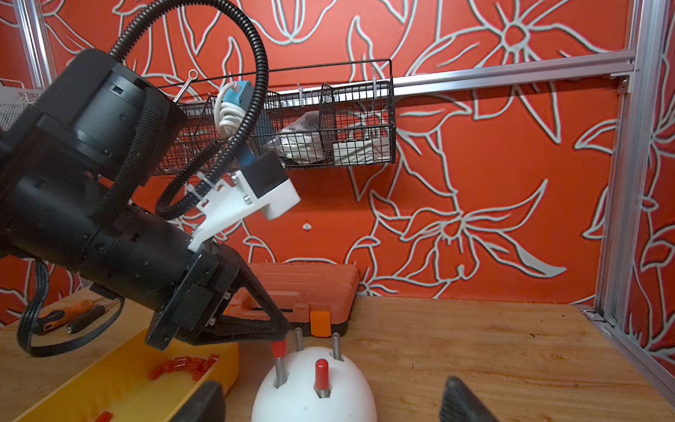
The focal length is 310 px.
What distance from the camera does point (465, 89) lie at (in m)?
0.621

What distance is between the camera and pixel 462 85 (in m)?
0.612

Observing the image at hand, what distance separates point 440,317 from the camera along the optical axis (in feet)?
1.865

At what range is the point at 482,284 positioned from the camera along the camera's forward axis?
0.692 meters

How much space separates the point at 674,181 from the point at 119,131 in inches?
28.88

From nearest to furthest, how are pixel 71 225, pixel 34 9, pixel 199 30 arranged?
pixel 71 225
pixel 199 30
pixel 34 9

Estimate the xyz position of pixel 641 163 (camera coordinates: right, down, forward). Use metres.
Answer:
(0.533, -0.077, 0.560)

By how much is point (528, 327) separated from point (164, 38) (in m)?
0.896

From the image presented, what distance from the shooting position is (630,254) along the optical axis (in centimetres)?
59.0

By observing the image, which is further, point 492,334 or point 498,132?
point 498,132

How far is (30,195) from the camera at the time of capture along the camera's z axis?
20.4 cm

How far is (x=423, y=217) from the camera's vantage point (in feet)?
2.265

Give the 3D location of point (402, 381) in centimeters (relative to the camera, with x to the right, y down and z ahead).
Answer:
(8.9, 21.9, 42.8)

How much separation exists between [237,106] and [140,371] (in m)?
0.400

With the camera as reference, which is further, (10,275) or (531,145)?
(10,275)

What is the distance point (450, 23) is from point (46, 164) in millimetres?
647

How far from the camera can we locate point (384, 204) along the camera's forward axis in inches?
27.56

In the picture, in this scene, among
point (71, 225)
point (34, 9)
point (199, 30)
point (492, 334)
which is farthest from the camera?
point (34, 9)

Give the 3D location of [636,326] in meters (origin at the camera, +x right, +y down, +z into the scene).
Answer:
(0.547, 0.198, 0.577)

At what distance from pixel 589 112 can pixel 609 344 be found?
1.270 feet

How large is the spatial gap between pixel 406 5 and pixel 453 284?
54.5cm

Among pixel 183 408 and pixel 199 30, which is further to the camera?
pixel 199 30

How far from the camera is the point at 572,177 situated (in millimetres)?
622
